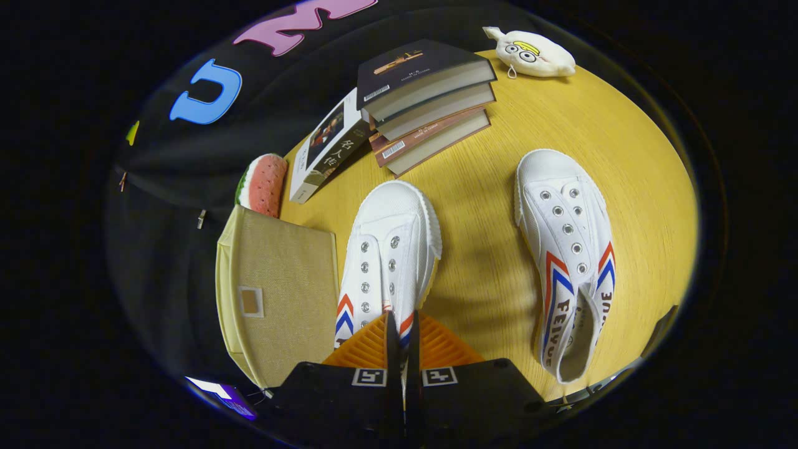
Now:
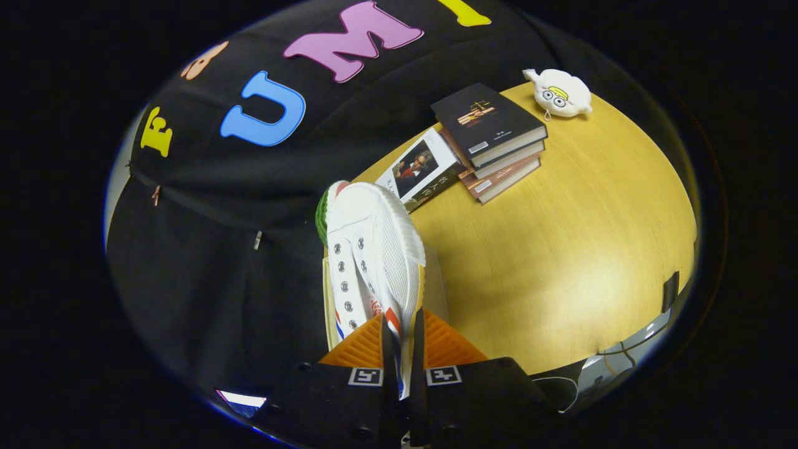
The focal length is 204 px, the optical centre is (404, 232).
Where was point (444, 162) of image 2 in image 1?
[350, 122]
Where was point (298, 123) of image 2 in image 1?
[233, 99]
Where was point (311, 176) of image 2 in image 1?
[244, 151]
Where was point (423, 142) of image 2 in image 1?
[341, 105]
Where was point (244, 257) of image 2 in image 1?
[189, 238]
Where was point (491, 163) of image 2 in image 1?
[399, 115]
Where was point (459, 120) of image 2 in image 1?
[375, 70]
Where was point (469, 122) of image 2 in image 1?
[385, 70]
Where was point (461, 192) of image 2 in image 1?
[374, 161]
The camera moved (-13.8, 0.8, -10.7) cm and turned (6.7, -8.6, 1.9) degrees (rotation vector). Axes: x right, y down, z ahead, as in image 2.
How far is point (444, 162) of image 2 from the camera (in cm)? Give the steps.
Same point in image 1: (350, 122)
Lens distortion: too large to triangulate
Estimated depth ≈ 41.8 cm
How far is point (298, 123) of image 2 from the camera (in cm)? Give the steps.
Same point in image 1: (233, 99)
Lens distortion: too large to triangulate
Estimated depth ≈ 58.9 cm
